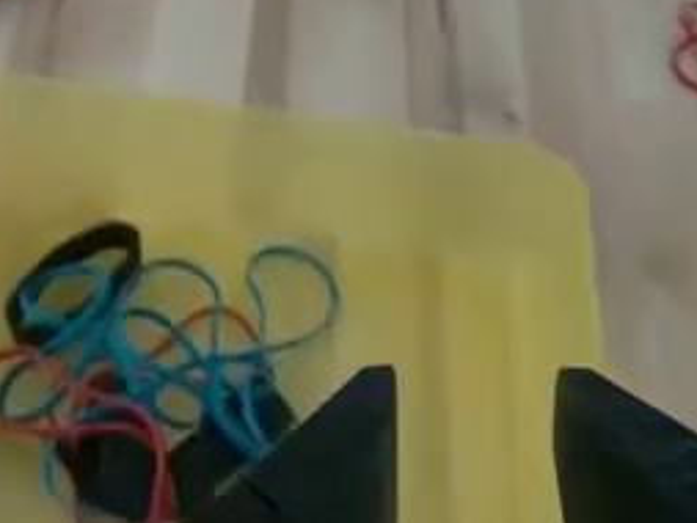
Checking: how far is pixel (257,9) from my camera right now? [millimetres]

Depth: 420 millimetres.

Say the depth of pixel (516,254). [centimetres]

35.7 centimetres from the camera.

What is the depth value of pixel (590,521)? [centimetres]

I'd estimate 8.9 centimetres.

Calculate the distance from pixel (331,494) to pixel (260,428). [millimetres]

Looks like 233 millimetres.

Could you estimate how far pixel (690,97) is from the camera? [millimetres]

About 431 millimetres.

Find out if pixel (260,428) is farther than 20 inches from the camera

No.

